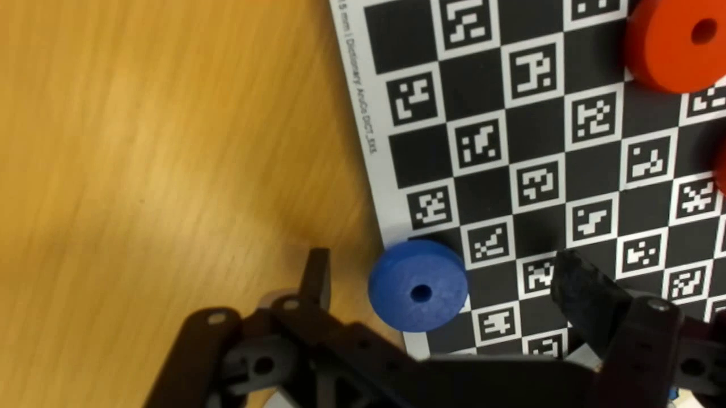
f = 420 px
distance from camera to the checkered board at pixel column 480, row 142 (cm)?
14.4 centimetres.

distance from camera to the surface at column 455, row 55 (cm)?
13.1 centimetres.

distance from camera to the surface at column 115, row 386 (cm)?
17.5 centimetres.

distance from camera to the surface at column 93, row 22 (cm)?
12.3 centimetres.

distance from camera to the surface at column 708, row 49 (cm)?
12.6 centimetres.

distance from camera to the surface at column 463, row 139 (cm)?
14.3 centimetres.

